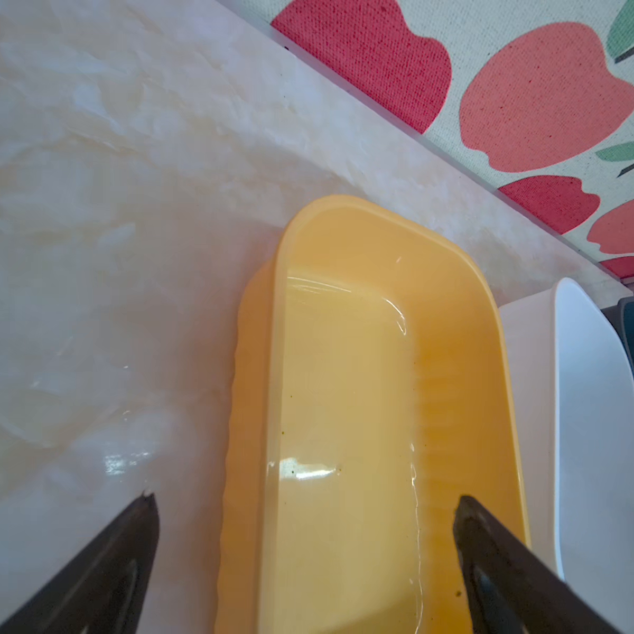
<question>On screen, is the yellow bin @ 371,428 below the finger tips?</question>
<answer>No.</answer>
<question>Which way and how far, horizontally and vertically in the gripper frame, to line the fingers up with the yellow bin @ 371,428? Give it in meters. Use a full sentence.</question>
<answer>To line the gripper up with the yellow bin @ 371,428 in its own frame, it should move 0.044 m to the right and 0.077 m down.</answer>
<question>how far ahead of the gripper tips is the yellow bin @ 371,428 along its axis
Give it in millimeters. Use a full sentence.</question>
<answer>The yellow bin @ 371,428 lies ahead of the gripper tips, along the gripper axis, by 109 mm.</answer>
